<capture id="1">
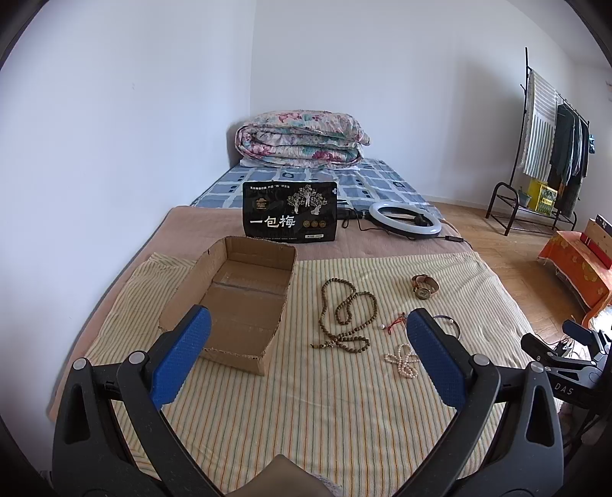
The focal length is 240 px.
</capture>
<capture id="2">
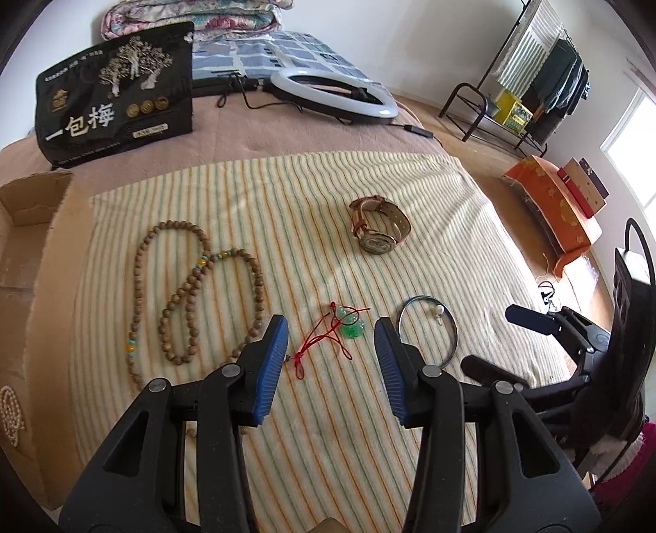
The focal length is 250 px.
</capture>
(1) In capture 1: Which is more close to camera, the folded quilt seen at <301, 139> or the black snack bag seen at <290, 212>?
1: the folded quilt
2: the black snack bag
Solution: 2
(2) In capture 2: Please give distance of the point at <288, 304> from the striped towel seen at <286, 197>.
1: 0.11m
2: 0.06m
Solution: 1
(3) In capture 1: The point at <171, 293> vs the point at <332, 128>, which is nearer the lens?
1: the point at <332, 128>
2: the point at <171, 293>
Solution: 2
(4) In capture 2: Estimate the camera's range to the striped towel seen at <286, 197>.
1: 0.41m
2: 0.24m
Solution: 2
